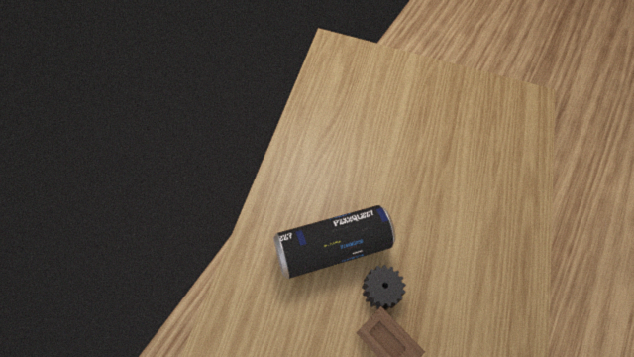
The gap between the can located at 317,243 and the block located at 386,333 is 0.06 m.
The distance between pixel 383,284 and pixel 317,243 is 0.09 m.
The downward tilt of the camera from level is 62°.
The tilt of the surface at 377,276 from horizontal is 0°.
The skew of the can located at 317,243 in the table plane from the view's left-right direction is 18°.
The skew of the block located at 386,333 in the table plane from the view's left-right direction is 46°.
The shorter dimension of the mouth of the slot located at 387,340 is 0.02 m.
